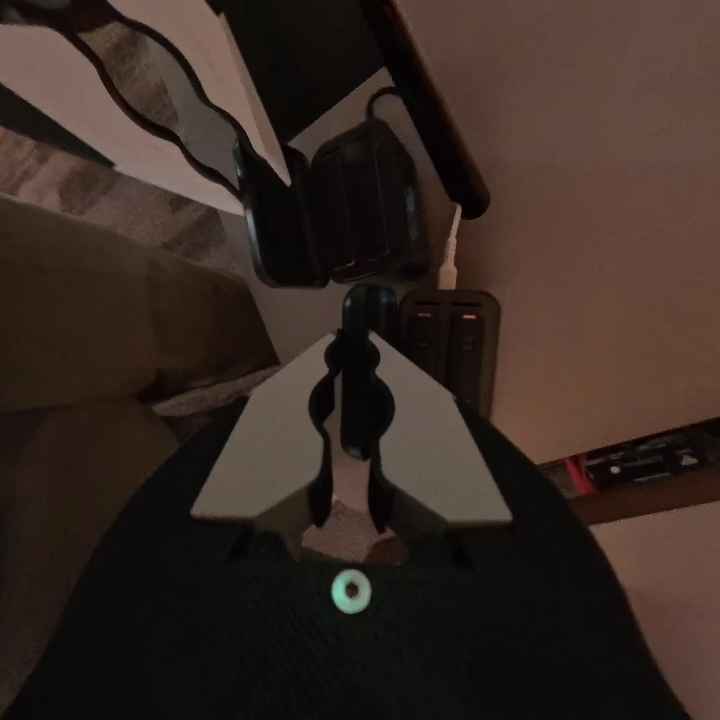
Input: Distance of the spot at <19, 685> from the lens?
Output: about 132 millimeters
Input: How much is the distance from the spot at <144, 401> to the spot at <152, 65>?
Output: about 1518 millimeters
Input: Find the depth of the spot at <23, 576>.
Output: about 143 millimeters
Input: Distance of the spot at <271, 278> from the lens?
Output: about 162 millimeters
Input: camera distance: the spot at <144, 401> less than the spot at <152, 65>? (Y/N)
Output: Y
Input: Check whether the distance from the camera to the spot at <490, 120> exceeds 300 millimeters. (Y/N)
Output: N
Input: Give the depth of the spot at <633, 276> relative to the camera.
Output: about 182 millimeters
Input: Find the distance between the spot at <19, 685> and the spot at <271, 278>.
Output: about 202 millimeters
